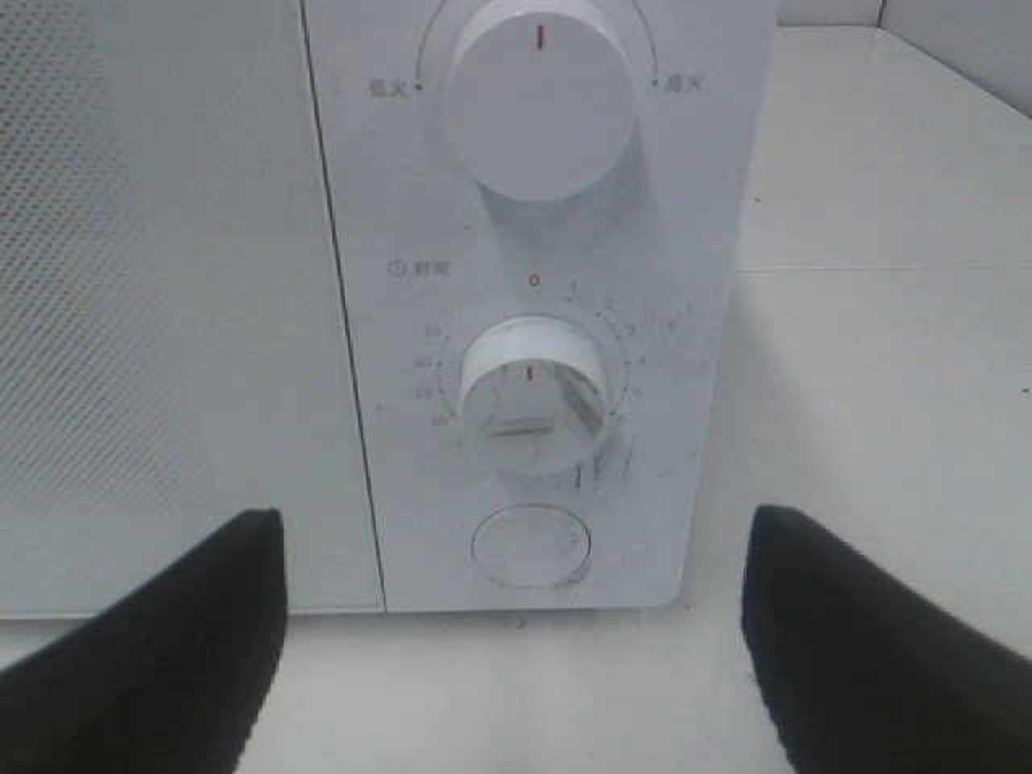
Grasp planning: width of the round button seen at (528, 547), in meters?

0.035

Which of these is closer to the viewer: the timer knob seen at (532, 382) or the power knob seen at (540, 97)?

power knob

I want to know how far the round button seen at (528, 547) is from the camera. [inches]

9.5

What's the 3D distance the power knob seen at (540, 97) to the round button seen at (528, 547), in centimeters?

14.0

